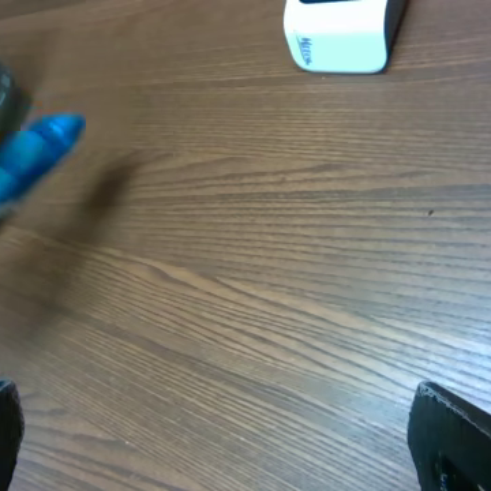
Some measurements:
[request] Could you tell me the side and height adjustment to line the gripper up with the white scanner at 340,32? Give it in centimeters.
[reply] 10.3cm right and 7.9cm up
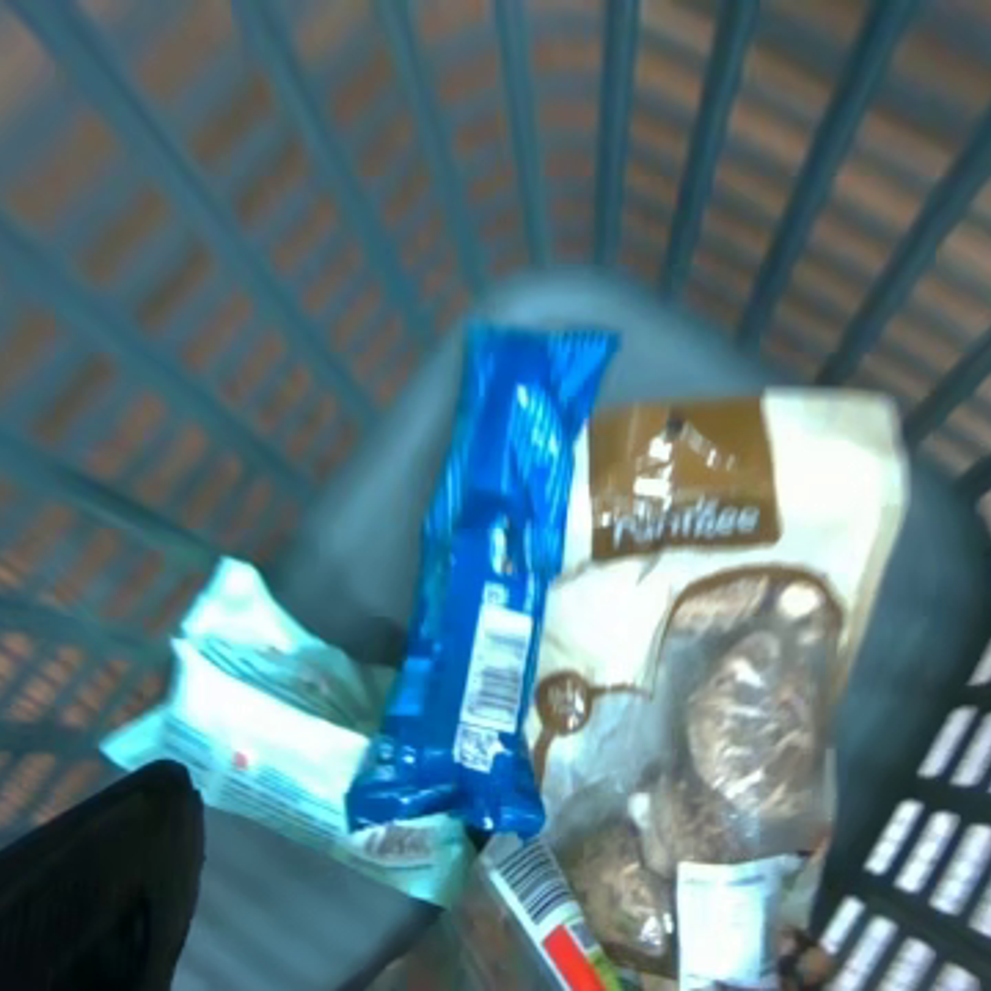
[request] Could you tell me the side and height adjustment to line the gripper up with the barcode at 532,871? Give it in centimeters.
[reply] 1.7cm left and 15.4cm down
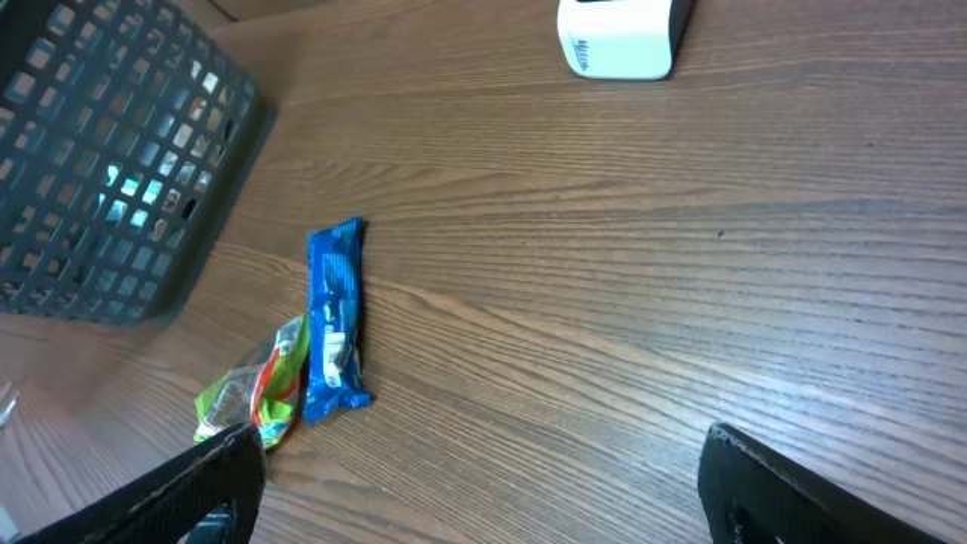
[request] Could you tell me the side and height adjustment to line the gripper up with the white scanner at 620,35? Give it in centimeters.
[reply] 10.3cm right and 7.9cm up
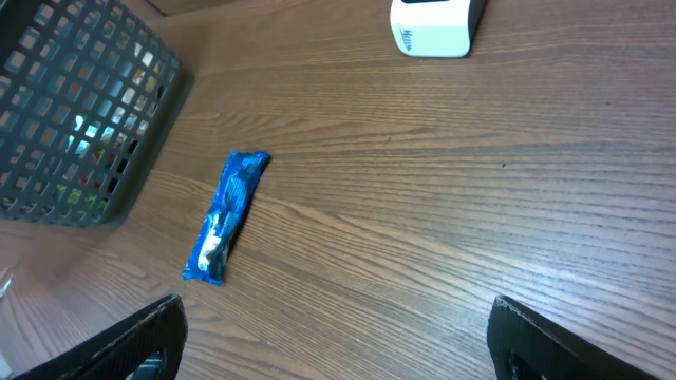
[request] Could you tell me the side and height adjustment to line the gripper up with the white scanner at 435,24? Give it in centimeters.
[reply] 10.5cm right and 7.9cm up
